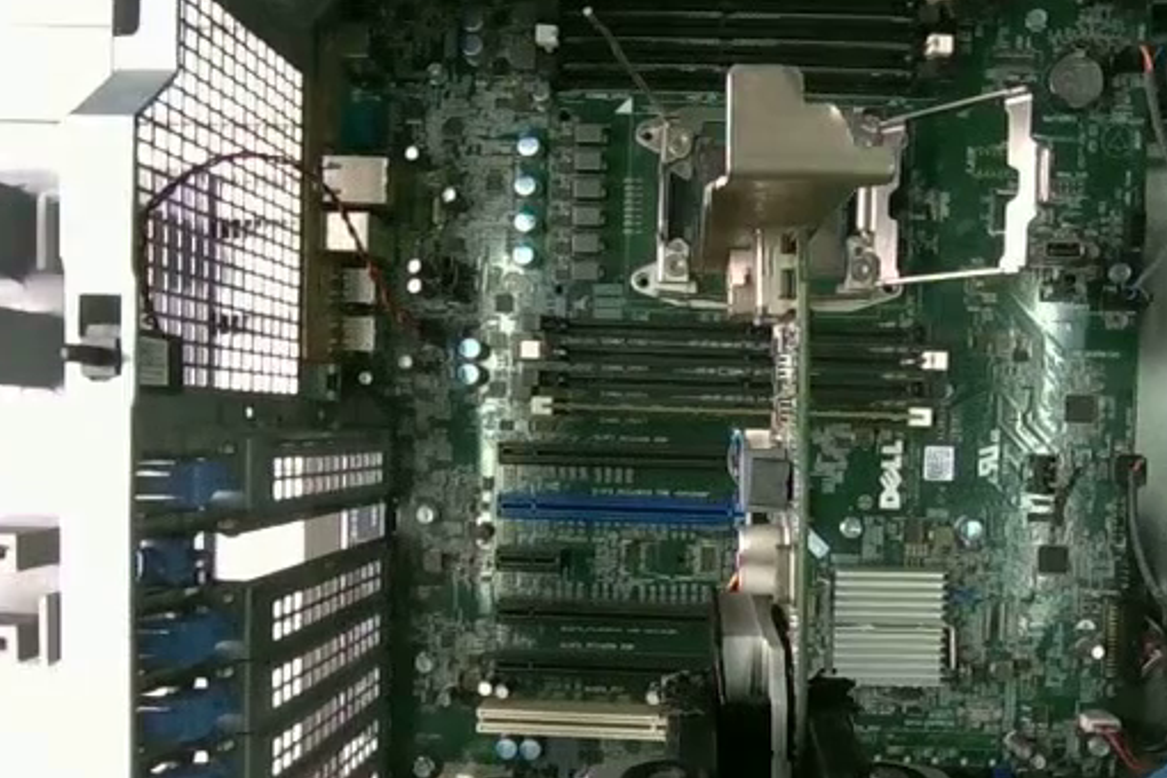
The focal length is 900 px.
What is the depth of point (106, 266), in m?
0.201
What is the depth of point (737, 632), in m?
0.148
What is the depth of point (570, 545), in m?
0.351
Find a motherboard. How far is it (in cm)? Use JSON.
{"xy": [618, 383], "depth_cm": 34.6}
